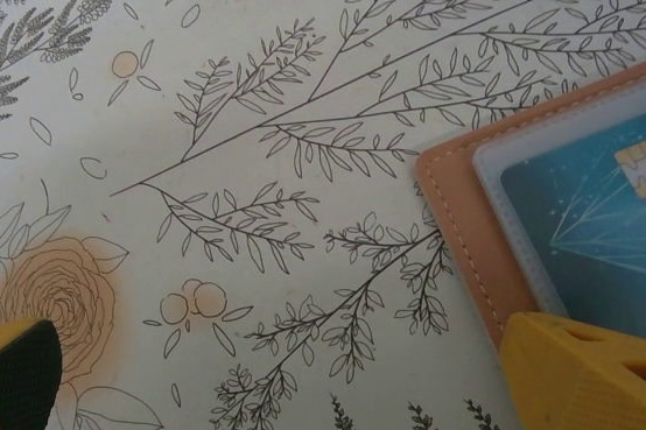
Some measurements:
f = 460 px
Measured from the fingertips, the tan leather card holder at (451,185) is 5.6 centimeters away.
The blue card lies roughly 7.1 centimeters from the fingertips.
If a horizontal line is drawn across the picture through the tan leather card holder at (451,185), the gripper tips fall below it.
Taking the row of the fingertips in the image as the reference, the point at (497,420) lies below it.
